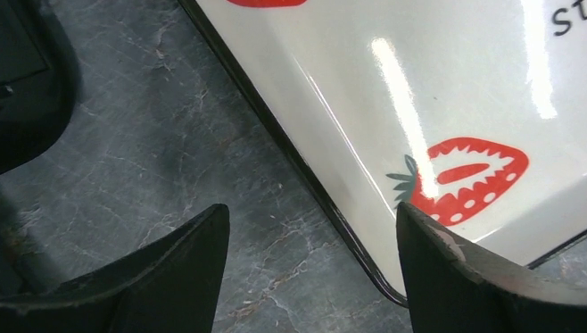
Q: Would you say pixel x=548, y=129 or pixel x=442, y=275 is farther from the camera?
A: pixel x=548, y=129
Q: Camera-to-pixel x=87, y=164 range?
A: 16.1 centimeters
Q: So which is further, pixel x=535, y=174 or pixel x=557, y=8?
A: pixel x=535, y=174
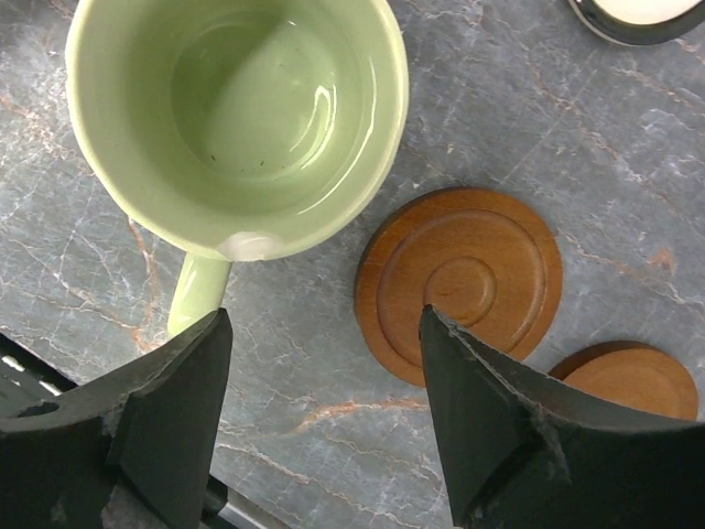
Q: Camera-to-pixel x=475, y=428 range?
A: 9.5 centimeters
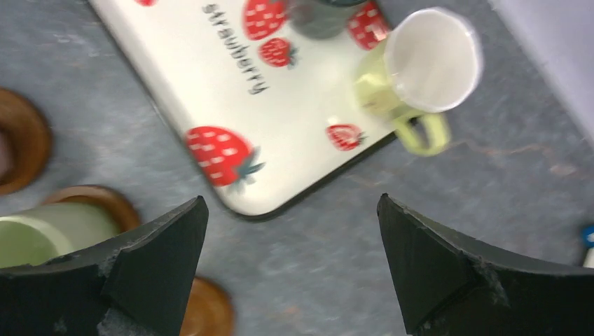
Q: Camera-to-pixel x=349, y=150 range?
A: 35.0 centimeters
